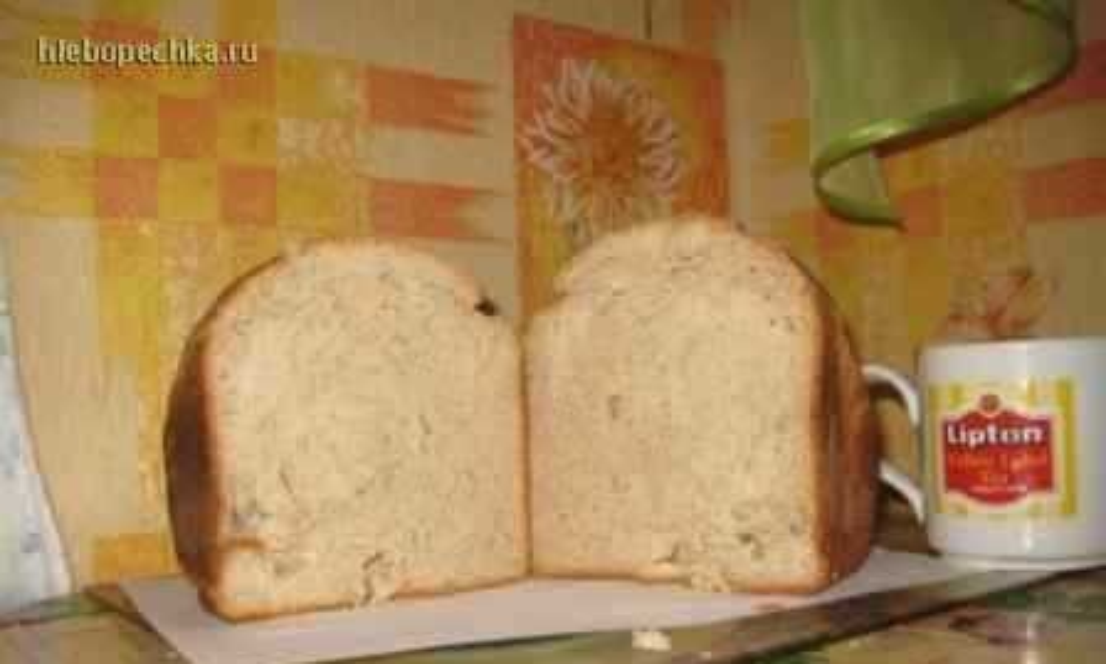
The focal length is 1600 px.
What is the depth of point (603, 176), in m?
0.823
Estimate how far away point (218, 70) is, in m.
0.716
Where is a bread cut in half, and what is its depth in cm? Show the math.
Position in the image: (344, 438)
Edge pixels: (211, 605), (467, 280)
Span in the image = √((467 - 211)² + (605 - 280)²) = 414 px
True span ≈ 16.5 cm
Distance from the camera = focal length · true span / span in the image = 1600 · 16.5 / 414 = 63.8 cm
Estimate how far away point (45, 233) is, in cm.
67.4
